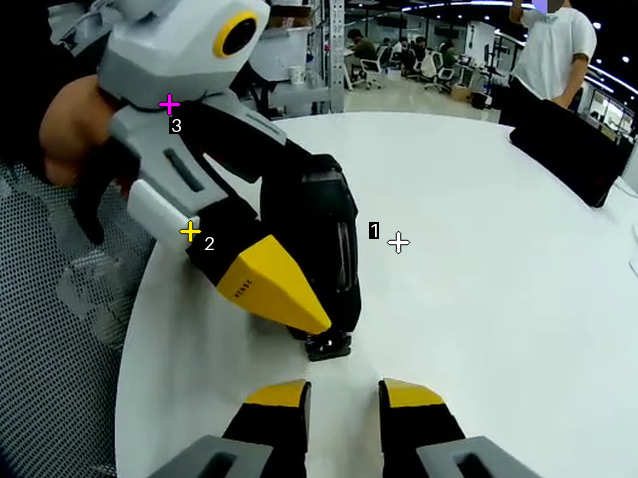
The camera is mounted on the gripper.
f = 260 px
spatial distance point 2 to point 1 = 0.159 metres
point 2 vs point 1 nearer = Point 2
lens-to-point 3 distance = 0.095 metres
